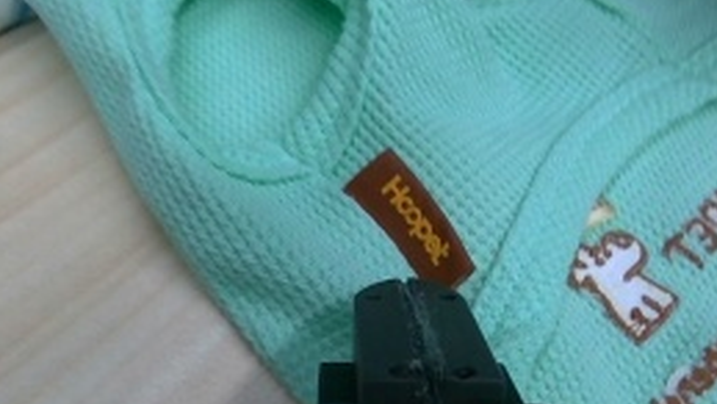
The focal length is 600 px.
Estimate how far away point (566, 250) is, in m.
0.132
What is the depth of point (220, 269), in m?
0.108
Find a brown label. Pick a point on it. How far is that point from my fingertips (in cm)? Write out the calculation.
Where the fingertips would meet: at (402, 333), depth ≈ 11.4 cm
Brown label: at (408, 219), depth ≈ 11.2 cm
Forward = object depth - fingertip depth = 11.2 - 11.4 = -0.2 cm
Right of the fingertips ≈ 0.1 cm
Down from the fingertips ≈ -2.1 cm
Total distance = sqrt(forward^2 + right^2 + down^2) = sqrt((-0.2)^2 + 0.1^2 + (-2.1)^2) = 2.1 cm
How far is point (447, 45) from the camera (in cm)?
14.3
